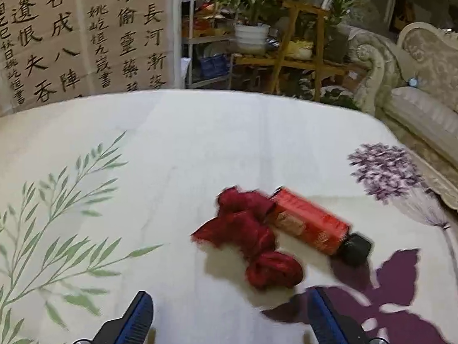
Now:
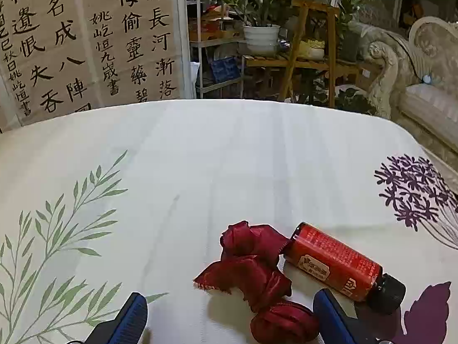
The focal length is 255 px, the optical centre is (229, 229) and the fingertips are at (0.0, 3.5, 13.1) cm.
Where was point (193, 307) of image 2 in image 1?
[190, 257]
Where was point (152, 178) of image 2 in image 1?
[150, 153]
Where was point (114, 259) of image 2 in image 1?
[116, 218]
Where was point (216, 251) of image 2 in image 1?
[209, 211]
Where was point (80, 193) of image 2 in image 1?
[82, 166]
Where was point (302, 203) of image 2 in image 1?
[284, 178]
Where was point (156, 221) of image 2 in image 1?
[154, 188]
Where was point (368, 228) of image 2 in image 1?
[341, 198]
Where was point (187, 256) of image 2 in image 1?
[183, 215]
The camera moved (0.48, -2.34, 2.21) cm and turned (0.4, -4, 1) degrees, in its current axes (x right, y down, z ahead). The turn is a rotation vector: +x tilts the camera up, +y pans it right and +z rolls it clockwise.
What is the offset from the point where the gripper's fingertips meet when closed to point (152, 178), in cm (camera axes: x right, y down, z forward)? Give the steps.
Same point in image 1: (150, 153)
Lens distortion: too large to triangulate
Depth by eye ≈ 19.0 cm
Right of the camera ≈ -6.0 cm
Down from the camera ≈ -4.0 cm
Offset = (right, down, depth) − fingertips = (-6.0, -4.0, 19.0) − (0.0, 3.5, 13.1) = (-6.0, -7.5, 5.9) cm
Between the fingers? no
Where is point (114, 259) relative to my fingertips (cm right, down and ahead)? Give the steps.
Same point in image 1: (116, 218)
Lens distortion: too large to triangulate
Depth by eye ≈ 14.5 cm
Right of the camera ≈ -7.1 cm
Down from the camera ≈ 1.8 cm
Offset = (right, down, depth) − fingertips = (-7.1, 1.8, 14.5) − (0.0, 3.5, 13.1) = (-7.1, -1.7, 1.4) cm
Between the fingers? no
